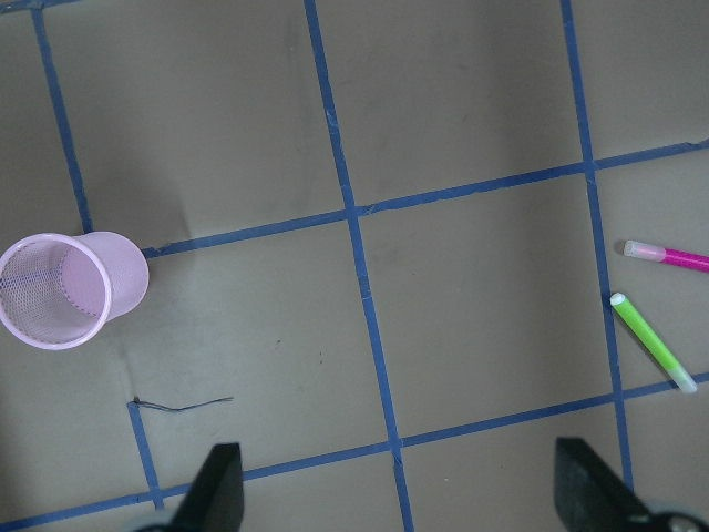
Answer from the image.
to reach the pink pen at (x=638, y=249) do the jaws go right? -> Yep
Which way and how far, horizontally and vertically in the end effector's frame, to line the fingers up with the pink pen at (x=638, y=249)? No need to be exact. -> 27 centimetres right, then 3 centimetres up
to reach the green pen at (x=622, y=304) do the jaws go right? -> Yep
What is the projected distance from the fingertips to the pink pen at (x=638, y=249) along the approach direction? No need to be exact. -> 36 centimetres
